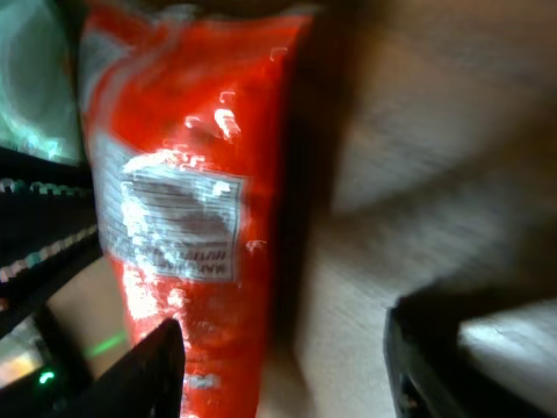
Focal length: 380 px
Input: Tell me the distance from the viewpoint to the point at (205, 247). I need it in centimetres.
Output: 9.4 cm
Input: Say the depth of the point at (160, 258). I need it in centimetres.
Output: 9.9 cm
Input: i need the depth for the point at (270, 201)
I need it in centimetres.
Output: 9.1 cm
